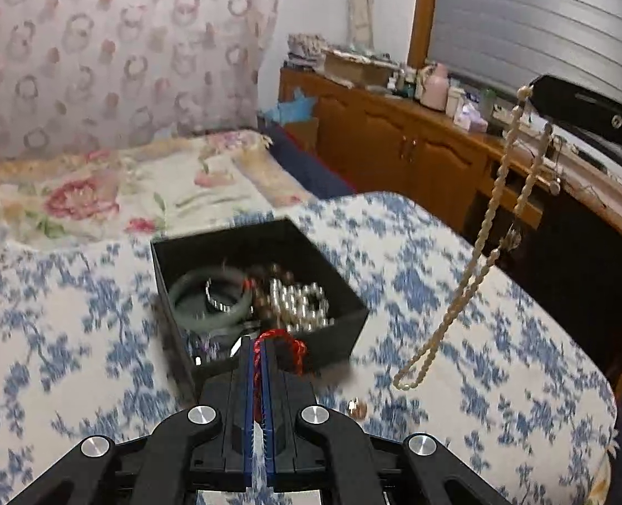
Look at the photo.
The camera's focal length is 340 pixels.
the black open box seen at (342,297) depth value - 0.26 metres
the small gold trinket seen at (357,407) or the wooden dresser seen at (413,152) in front - the small gold trinket
est. distance the blue floral bedspread seen at (34,357) to pixel (197,158) - 1.11 metres
